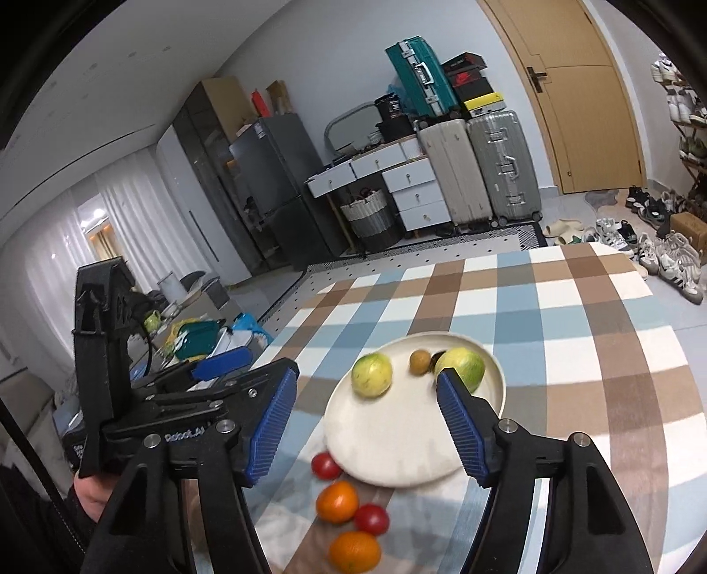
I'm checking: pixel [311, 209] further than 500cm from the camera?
No

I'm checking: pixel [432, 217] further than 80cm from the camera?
Yes

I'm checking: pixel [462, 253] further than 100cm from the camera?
Yes

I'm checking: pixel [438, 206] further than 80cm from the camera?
Yes

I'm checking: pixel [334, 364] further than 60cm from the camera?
No

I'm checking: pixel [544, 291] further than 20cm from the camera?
Yes

